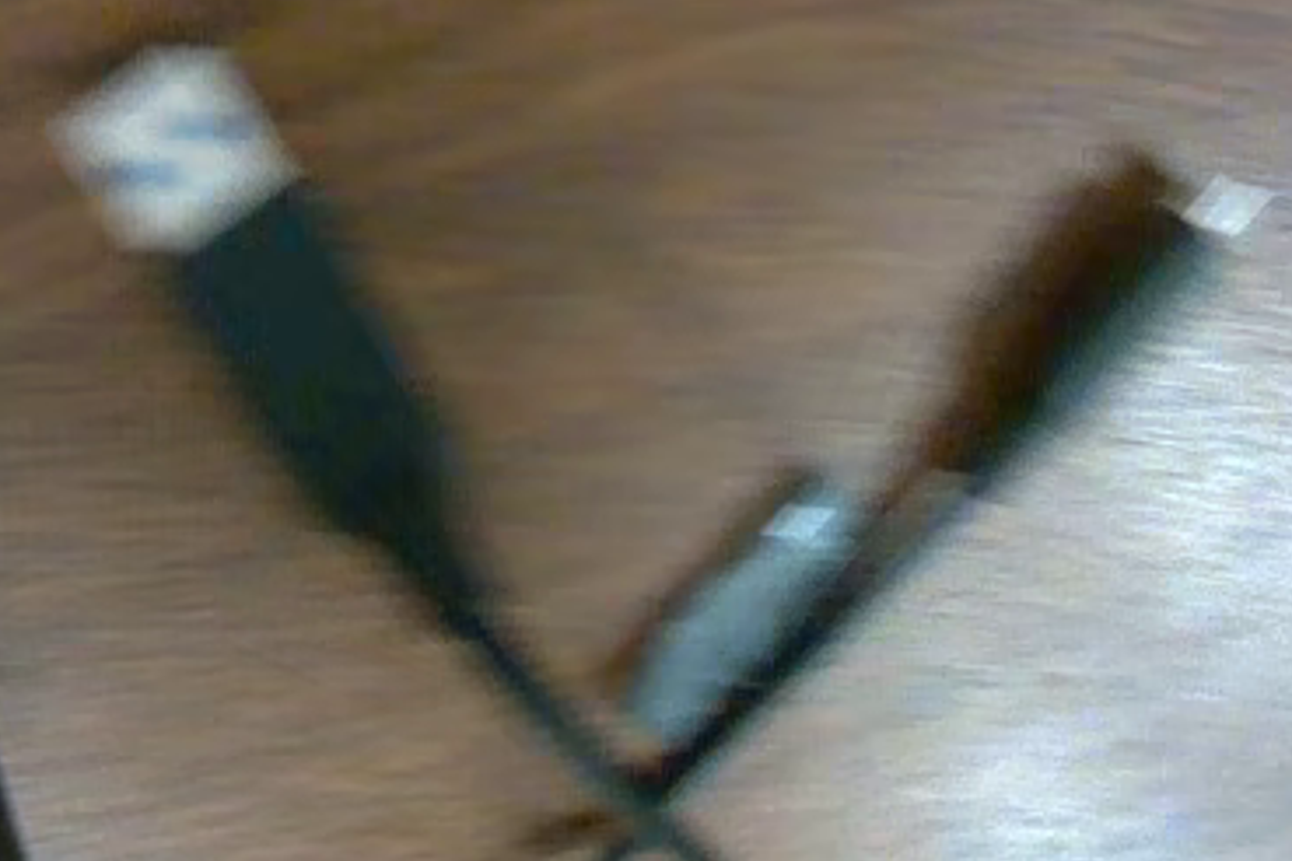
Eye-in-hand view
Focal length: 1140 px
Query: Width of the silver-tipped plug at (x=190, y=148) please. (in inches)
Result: 0.6 inches
